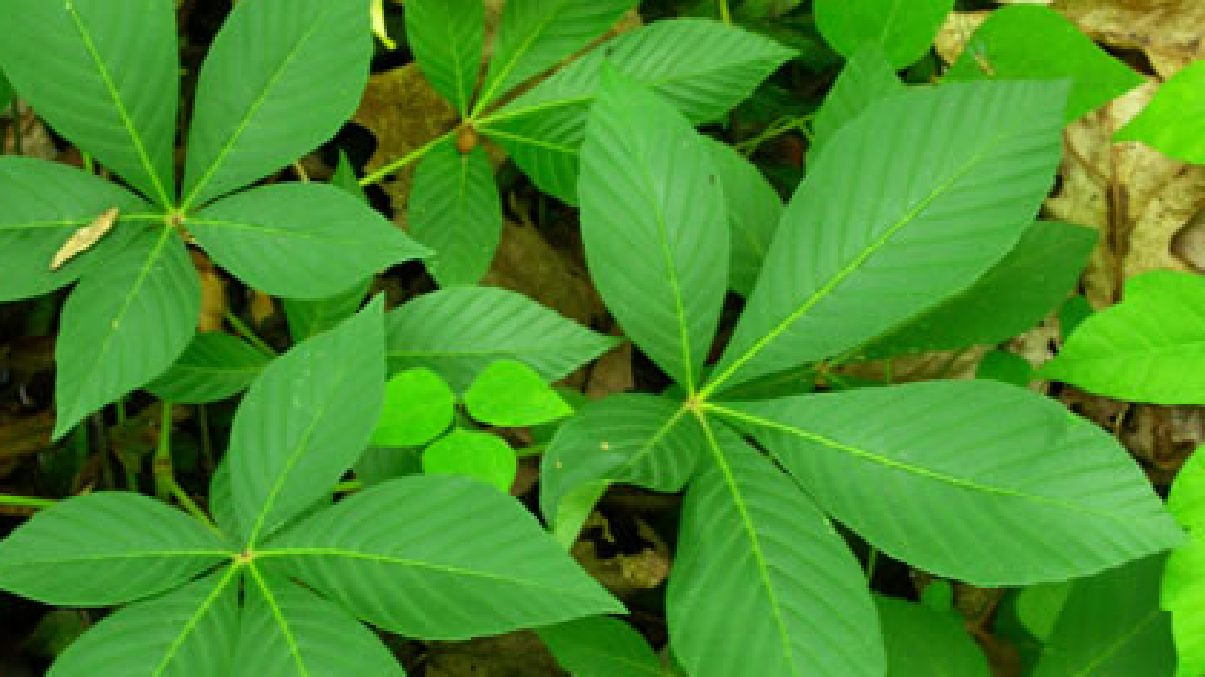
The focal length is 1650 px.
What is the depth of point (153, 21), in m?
0.413
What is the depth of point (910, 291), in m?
0.398
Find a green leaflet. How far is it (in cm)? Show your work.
Pixel: (965, 480)
Opposite edges: (718, 411), (1177, 532)
Size in the image = sqrt((1177 - 718)^2 + (532 - 411)^2) = 475 px
Real size: about 11.1 cm
Distance from the camera = focal length * real size / size in the image = 1650 * 11.1 / 475 = 38.6 cm
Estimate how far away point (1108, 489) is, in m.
0.378
